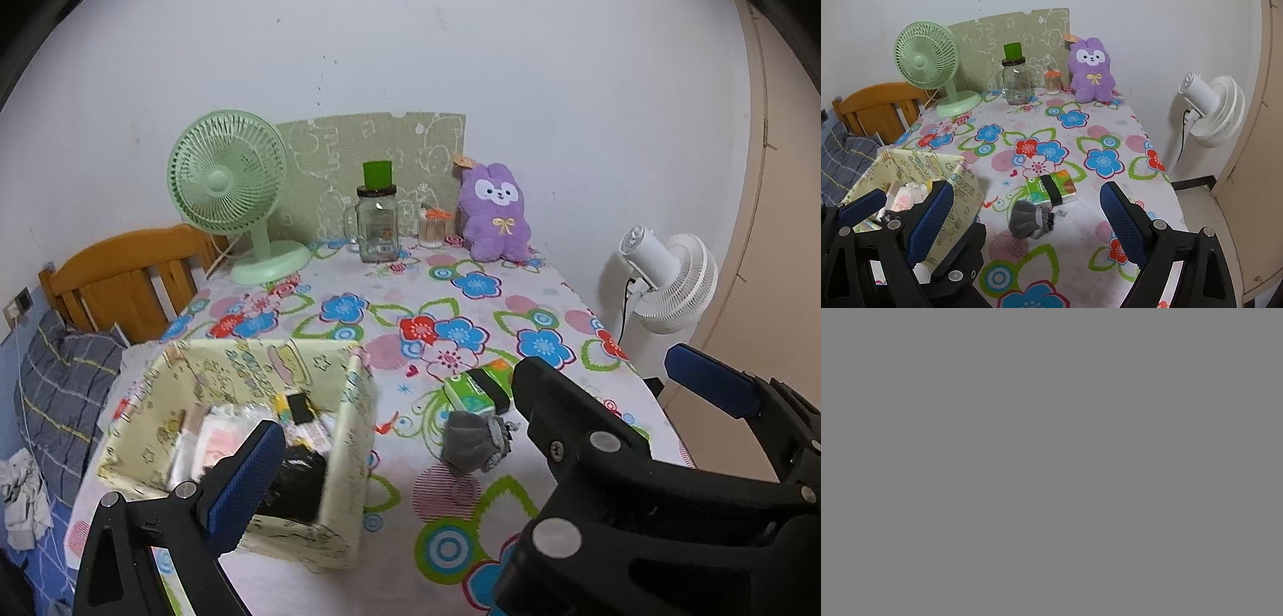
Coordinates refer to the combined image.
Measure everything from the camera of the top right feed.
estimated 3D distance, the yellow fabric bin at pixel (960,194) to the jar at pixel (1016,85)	0.397 m
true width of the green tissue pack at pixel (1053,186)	0.073 m
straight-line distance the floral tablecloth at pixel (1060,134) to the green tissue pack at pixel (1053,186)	0.177 m
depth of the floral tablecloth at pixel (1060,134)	0.452 m
